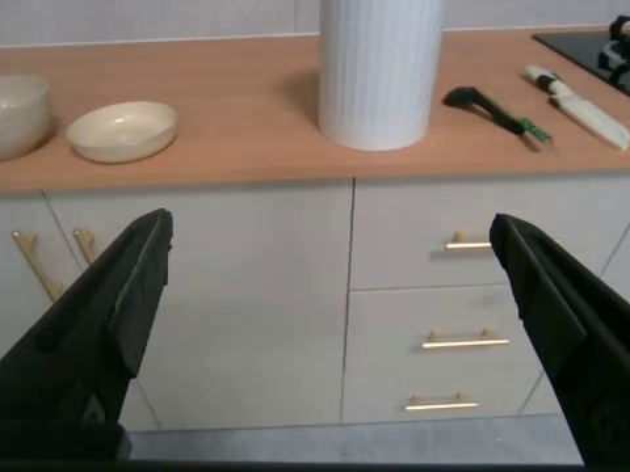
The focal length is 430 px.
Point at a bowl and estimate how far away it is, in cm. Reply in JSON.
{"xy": [125, 131], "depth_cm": 57.0}
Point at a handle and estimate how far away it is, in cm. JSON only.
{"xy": [25, 237], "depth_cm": 56.8}
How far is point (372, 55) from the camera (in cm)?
44.9
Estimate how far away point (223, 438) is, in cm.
101.8
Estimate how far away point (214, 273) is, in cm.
63.7
